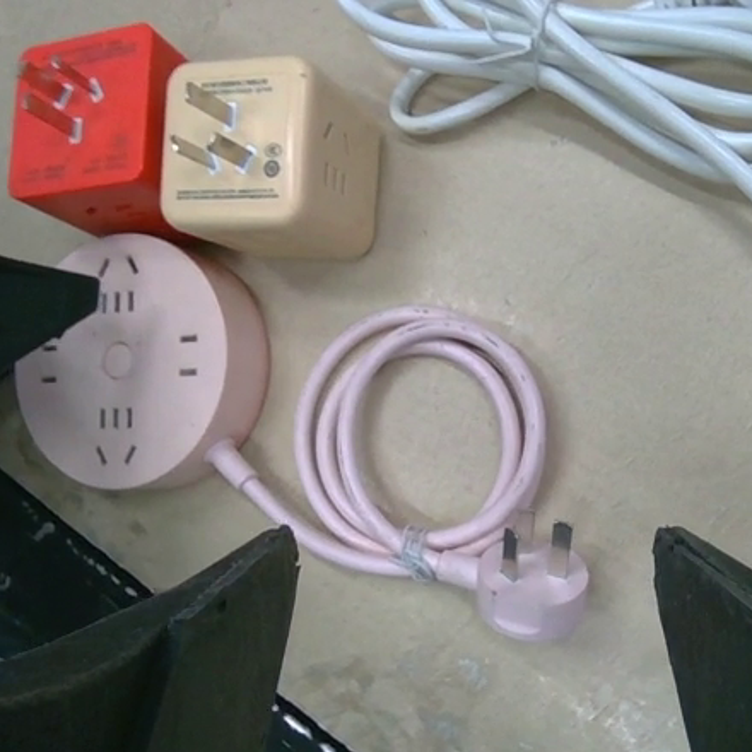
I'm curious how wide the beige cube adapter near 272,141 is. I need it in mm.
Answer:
75
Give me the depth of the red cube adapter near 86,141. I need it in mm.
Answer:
258
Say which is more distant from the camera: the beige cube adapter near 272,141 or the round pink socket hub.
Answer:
round pink socket hub
